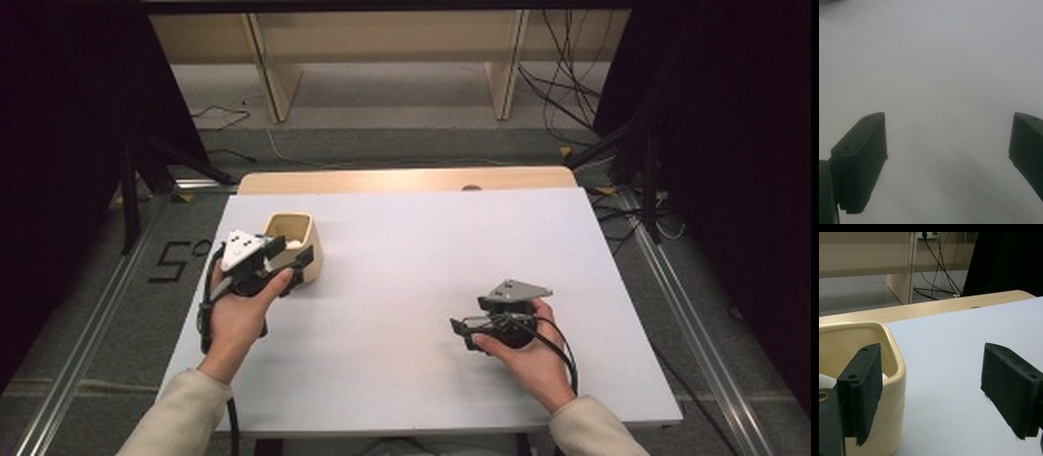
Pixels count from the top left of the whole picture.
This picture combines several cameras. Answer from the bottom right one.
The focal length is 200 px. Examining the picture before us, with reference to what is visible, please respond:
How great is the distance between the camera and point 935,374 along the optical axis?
0.300 metres

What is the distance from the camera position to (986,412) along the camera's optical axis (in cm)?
25.9

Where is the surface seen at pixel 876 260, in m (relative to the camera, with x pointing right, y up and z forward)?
(-0.419, 0.639, 1.520)

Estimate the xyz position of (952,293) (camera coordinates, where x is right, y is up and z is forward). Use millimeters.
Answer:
(210, 517, 2087)

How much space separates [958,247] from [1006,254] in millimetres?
514

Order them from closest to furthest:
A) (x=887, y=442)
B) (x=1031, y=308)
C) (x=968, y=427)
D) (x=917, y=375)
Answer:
1. (x=887, y=442)
2. (x=968, y=427)
3. (x=917, y=375)
4. (x=1031, y=308)

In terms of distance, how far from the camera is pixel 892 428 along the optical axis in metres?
0.164

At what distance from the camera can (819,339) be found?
6.88 inches

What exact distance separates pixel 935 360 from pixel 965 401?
85 mm

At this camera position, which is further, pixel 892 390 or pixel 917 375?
pixel 917 375

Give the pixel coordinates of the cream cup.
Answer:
(893, 372)

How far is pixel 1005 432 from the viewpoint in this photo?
0.241m

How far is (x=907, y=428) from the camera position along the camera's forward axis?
0.225 meters

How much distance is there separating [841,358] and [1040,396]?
176mm

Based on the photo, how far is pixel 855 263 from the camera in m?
1.467

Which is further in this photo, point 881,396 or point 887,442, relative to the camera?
point 887,442

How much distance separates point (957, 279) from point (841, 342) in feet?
6.279

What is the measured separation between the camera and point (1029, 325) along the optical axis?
0.467 metres
